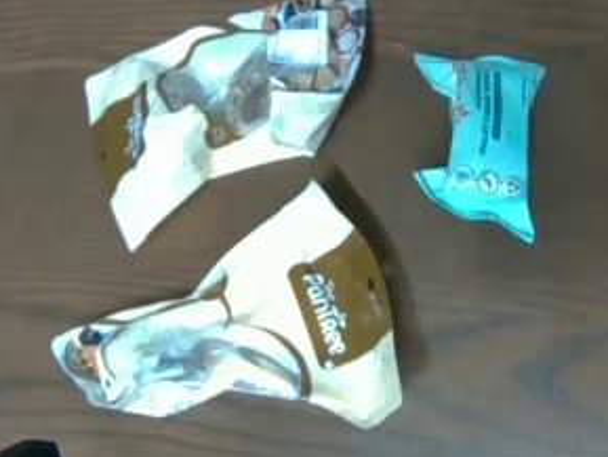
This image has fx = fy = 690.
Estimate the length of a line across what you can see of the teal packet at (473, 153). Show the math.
True size: about 10.5 cm
Edge pixels: (469, 220), (480, 58)
Apparent size = sqrt((480 - 469)^2 + (220 - 58)^2) = 162 px
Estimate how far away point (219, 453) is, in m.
0.440
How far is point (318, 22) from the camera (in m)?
0.477
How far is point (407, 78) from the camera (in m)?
0.478
